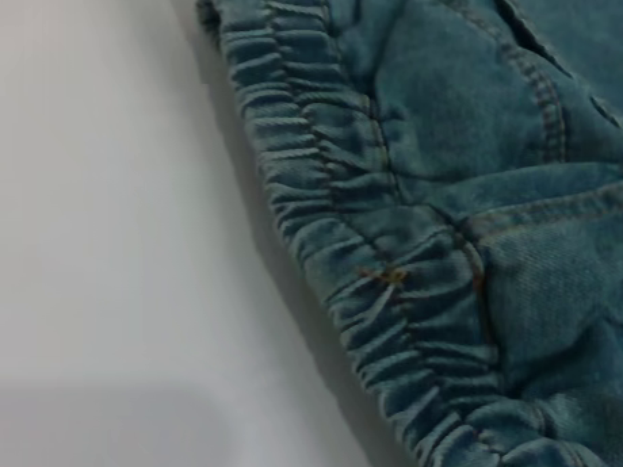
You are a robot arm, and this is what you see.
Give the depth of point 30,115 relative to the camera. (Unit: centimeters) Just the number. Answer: 28.2
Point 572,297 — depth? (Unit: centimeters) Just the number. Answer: 27.8
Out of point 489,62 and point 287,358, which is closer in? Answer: point 287,358
